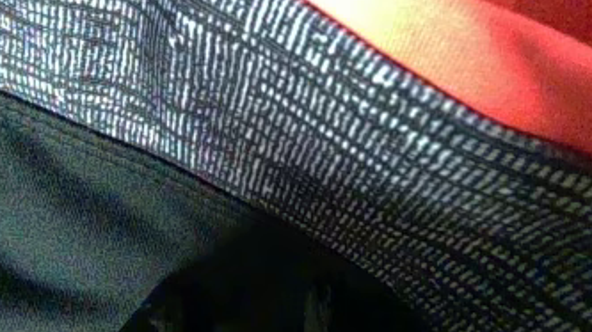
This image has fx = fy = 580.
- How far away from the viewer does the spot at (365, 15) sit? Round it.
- Roughly 0.08m.
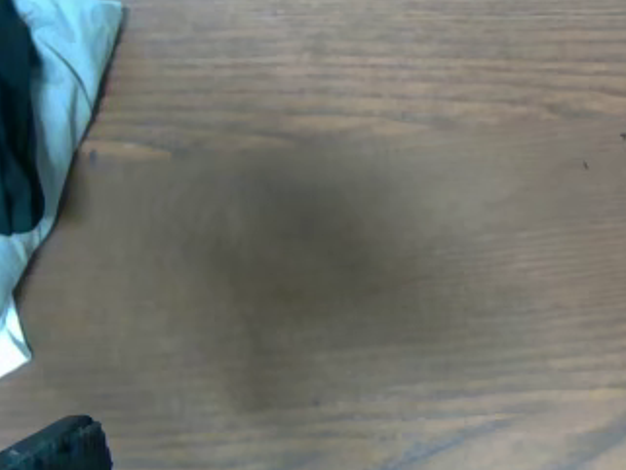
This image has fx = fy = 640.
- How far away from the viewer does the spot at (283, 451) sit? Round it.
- Roughly 0.32m.
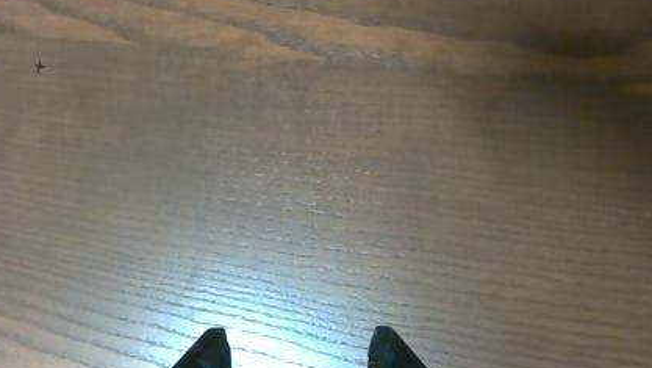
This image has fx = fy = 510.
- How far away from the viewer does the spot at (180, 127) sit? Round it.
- Roughly 0.27m.
